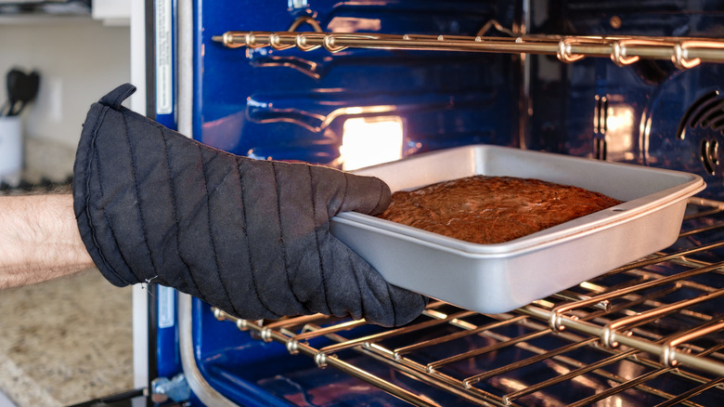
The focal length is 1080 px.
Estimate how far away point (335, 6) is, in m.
1.183
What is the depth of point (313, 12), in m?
1.165
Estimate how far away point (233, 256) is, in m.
0.882
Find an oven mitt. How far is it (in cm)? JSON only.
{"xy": [224, 223], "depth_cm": 88.0}
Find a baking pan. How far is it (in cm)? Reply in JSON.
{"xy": [532, 251], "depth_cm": 80.7}
